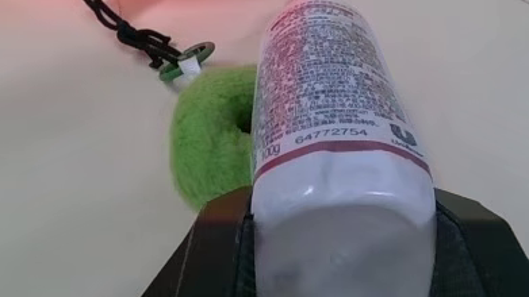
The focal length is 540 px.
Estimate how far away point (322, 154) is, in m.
0.08
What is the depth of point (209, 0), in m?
0.23
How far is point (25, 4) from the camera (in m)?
0.21
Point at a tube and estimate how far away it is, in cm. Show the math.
Position in the image: (328, 115)
Edge pixels: (253, 167), (429, 167)
Size in the image = 429 - 253 = 176 px
Physical size ≈ 2.8 cm
Distance = focal length · physical size / size in the image = 540 · 2.8 / 176 = 8.6 cm
